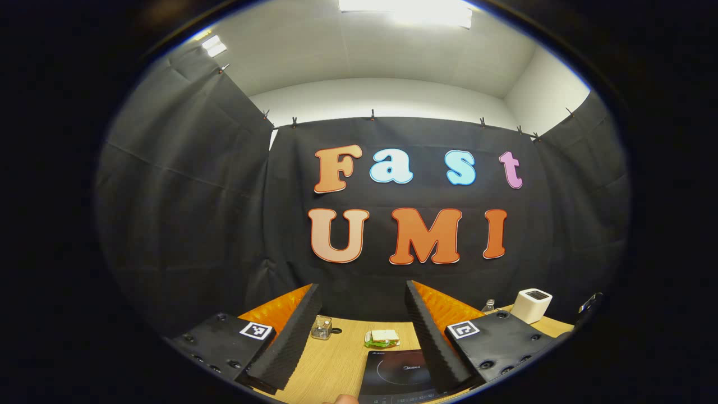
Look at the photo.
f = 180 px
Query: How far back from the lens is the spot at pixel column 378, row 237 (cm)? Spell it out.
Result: eighty-one centimetres
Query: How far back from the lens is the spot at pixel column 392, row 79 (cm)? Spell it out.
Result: one hundred fifty-three centimetres
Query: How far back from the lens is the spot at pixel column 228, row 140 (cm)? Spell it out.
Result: sixty-one centimetres
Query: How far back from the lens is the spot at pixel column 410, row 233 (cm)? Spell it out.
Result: seventy-eight centimetres
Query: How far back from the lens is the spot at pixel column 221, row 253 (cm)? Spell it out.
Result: fifty-three centimetres
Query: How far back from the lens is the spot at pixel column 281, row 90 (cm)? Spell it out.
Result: one hundred seventy centimetres
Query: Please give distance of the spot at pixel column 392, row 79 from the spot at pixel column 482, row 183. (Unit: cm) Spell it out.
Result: one hundred sixty-nine centimetres
